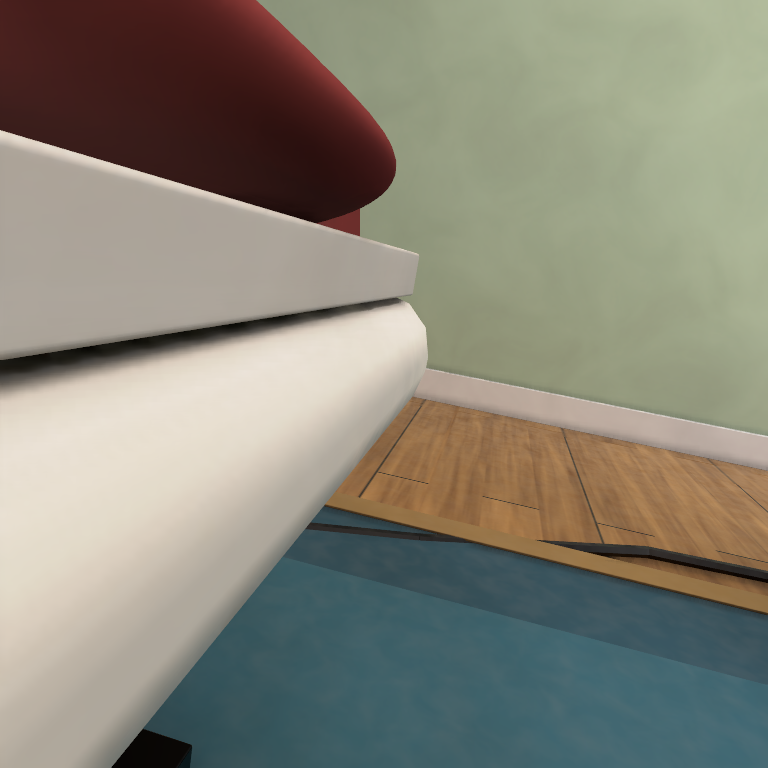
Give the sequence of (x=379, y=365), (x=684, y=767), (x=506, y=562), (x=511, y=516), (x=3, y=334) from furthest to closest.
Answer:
(x=511, y=516) > (x=506, y=562) > (x=684, y=767) > (x=379, y=365) > (x=3, y=334)

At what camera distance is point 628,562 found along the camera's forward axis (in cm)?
117.7

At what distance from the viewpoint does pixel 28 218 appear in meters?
0.080

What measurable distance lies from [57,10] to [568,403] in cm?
221.9

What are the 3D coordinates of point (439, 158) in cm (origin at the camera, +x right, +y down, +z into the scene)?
(20.3, -82.4, 216.4)

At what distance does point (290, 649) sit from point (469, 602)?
1.013ft

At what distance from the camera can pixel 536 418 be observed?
7.328 ft

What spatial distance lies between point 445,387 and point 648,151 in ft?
3.541

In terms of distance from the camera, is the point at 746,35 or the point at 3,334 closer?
the point at 3,334

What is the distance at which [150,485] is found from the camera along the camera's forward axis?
0.097 m

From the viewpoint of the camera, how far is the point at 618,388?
217.5 centimetres

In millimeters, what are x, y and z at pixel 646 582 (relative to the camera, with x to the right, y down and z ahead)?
(467, 353, 1053)

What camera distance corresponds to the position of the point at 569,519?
1.347 m

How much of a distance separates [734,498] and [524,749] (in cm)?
139.2

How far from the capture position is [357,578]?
902 millimetres

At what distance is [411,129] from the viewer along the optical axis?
2167 mm

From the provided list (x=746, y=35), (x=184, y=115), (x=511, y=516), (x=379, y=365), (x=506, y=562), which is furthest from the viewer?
(x=746, y=35)

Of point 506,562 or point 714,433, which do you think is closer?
point 506,562

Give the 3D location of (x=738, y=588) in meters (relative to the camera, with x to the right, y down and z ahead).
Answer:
(0.686, 0.396, 1.146)

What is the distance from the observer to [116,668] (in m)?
0.086

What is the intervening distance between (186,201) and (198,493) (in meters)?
0.057

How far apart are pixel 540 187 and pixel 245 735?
1978mm

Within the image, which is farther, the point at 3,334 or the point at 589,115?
the point at 589,115
